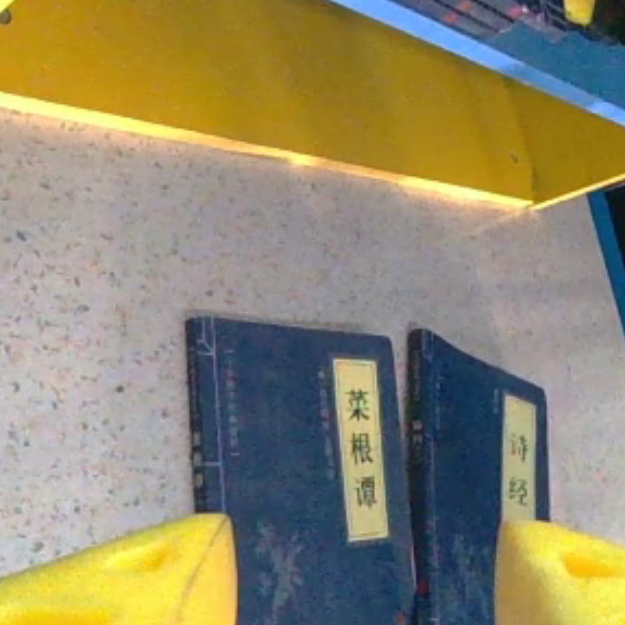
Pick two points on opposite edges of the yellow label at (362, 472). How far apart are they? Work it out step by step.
Real span: about 9.0 cm
Opposite edges: (354, 360), (368, 538)
Span in pixels = sqrt((368 - 354)^2 + (538 - 360)^2) = 179 px
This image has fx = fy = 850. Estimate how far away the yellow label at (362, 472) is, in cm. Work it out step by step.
Distance = focal length * real span / span in pixels = 850 * 9.0 / 179 = 42.7 cm
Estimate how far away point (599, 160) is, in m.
0.660
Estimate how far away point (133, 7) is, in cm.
40.3
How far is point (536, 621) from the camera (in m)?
0.073
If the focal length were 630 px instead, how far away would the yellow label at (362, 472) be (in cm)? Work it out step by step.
Distance = focal length * real span / span in pixels = 630 * 9.0 / 179 = 31.7 cm
